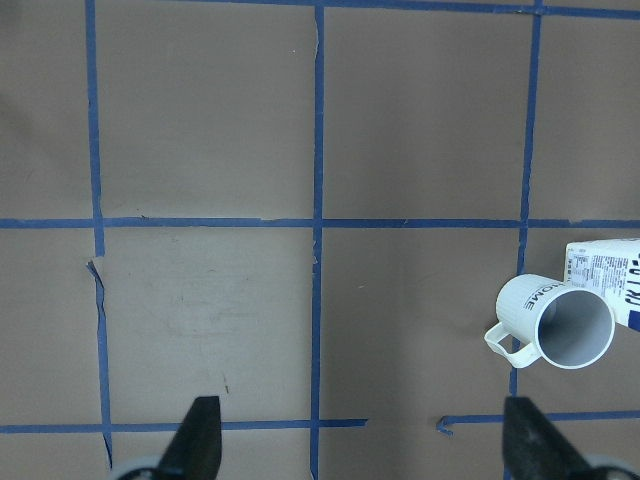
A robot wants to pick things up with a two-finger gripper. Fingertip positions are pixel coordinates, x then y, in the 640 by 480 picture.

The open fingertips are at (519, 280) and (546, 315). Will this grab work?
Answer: Yes

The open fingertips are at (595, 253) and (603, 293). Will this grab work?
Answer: No

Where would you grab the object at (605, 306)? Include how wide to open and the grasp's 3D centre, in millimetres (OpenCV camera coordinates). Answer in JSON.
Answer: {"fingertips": [[487, 353], [543, 318]], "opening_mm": 70, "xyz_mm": [202, 99, 486]}

